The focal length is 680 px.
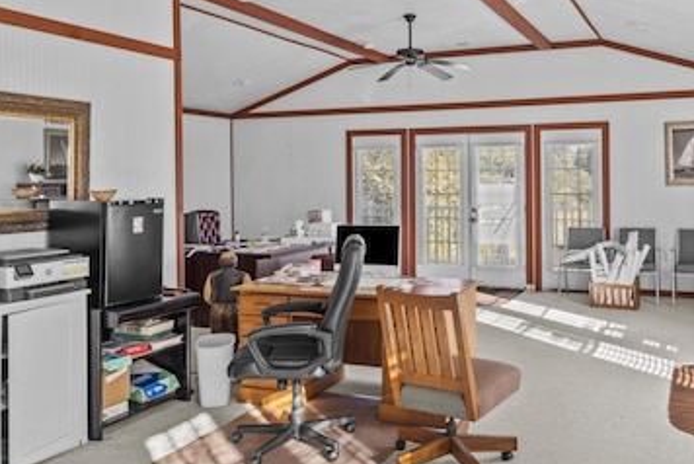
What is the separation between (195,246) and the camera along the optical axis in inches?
291

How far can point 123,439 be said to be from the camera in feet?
13.8

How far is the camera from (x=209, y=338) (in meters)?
4.87

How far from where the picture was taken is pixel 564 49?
8178mm

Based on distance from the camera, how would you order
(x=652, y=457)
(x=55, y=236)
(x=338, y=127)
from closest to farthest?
(x=652, y=457) < (x=55, y=236) < (x=338, y=127)

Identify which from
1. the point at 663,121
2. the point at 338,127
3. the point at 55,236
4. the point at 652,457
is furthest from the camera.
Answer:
the point at 338,127

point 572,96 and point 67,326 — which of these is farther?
point 572,96

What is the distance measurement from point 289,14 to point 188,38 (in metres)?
1.22

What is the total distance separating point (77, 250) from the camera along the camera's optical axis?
14.2ft

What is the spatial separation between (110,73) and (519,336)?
401 cm

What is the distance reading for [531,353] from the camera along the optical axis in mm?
5579

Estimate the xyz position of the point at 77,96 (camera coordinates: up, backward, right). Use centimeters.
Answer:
(88, -461, -169)

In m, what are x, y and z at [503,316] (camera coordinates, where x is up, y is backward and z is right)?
(-0.88, -7.04, 1.65)

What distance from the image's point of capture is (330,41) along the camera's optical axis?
26.2ft

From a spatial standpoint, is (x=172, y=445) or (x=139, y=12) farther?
(x=139, y=12)

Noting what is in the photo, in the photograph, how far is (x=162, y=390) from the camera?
4723mm

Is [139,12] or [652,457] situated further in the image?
[139,12]

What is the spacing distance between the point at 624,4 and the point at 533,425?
12.4 ft

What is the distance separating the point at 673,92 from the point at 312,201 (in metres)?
5.10

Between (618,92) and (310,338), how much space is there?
231 inches

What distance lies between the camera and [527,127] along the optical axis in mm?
8448

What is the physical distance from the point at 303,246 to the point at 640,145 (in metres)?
4.19

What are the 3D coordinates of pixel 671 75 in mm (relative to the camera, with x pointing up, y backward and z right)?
(1867, -7579, 3866)
